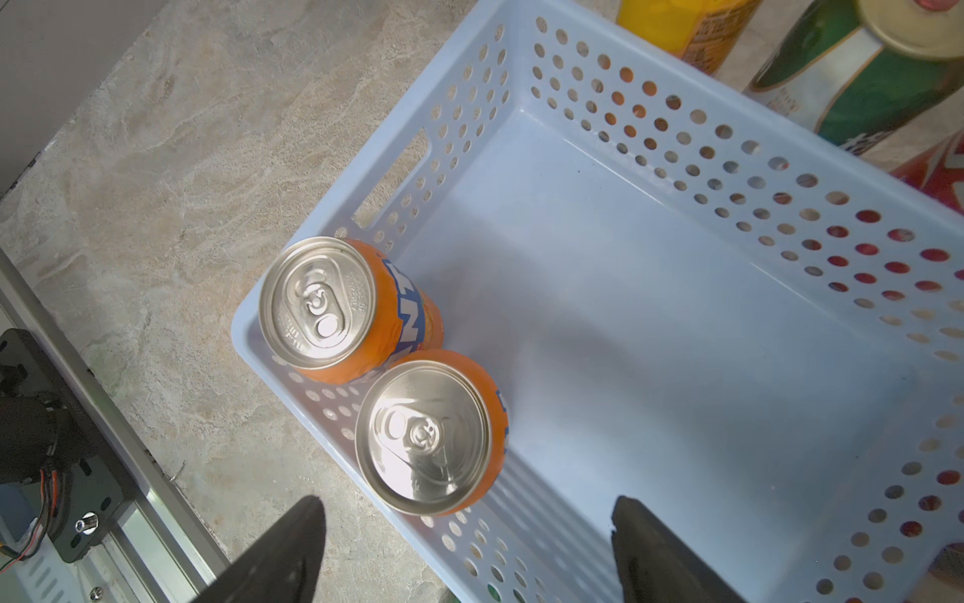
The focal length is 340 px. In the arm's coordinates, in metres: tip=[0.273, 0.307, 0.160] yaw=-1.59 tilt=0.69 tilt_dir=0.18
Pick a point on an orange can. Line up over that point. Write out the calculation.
Orange can: pixel (346, 315)
Spot straight below the gripper: (483, 483)
Error right in the picture ≈ -0.058 m
Error up in the picture ≈ 0.061 m
Picture right, in the arm's axes = (cos(yaw), sin(yaw)) = (cos(-1.59), sin(-1.59)) = (-0.019, -1.000)
Picture up, in the arm's axes = (-sin(yaw), cos(yaw)) = (1.000, -0.019)
Move = error right × picture right + error up × picture up = -0.058 × (-0.019, -1.000) + 0.061 × (1.000, -0.019) = (0.062, 0.057) m
New position = tip + move = (0.273, 0.307) + (0.062, 0.057) = (0.335, 0.364) m
Length of the move = √(0.062² + 0.057²) = 0.084 m
Lined up before the move (within 0.02 m)? 0.084 ≥ 0.02, so no
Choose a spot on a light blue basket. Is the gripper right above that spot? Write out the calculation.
Light blue basket: pixel (724, 365)
Spot straight below the gripper: (483, 483)
Error right in the picture ≈ 0.144 m
Error up in the picture ≈ 0.050 m
Picture right, in the arm's axes = (cos(yaw), sin(yaw)) = (cos(-1.59), sin(-1.59)) = (-0.019, -1.000)
Picture up, in the arm's axes = (-sin(yaw), cos(yaw)) = (1.000, -0.019)
Move = error right × picture right + error up × picture up = 0.144 × (-0.019, -1.000) + 0.050 × (1.000, -0.019) = (0.047, -0.145) m
New position = tip + move = (0.273, 0.307) + (0.047, -0.145) = (0.320, 0.162) m
Length of the move = √(0.047² + (-0.145)²) = 0.152 m
Lined up (within 0.02 m)? 0.152 ≥ 0.02, so no
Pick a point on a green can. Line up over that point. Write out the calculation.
Green can: pixel (865, 64)
Spot straight below the gripper: (483, 483)
Error right in the picture ≈ 0.149 m
Error up in the picture ≈ 0.148 m
Picture right, in the arm's axes = (cos(yaw), sin(yaw)) = (cos(-1.59), sin(-1.59)) = (-0.019, -1.000)
Picture up, in the arm's axes = (-sin(yaw), cos(yaw)) = (1.000, -0.019)
Move = error right × picture right + error up × picture up = 0.149 × (-0.019, -1.000) + 0.148 × (1.000, -0.019) = (0.145, -0.152) m
New position = tip + move = (0.273, 0.307) + (0.145, -0.152) = (0.418, 0.155) m
Length of the move = √(0.145² + (-0.152)²) = 0.210 m
Lined up before the move (within 0.02 m)? 0.210 ≥ 0.02, so no
